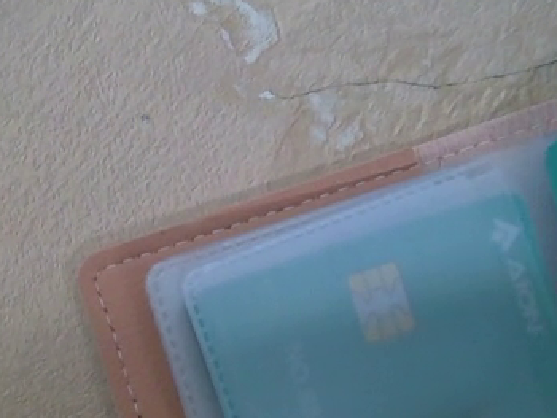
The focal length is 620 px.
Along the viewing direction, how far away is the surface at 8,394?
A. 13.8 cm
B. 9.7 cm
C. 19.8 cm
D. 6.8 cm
B
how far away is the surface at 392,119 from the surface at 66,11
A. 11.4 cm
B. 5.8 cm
B
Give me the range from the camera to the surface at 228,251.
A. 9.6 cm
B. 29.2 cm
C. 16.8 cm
A
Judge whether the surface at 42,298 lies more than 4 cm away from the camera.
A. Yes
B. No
A
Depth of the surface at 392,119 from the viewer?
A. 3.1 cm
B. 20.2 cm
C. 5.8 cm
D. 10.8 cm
D
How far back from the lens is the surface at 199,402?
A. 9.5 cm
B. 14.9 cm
A
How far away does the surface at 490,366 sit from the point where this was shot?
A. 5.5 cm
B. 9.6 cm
B
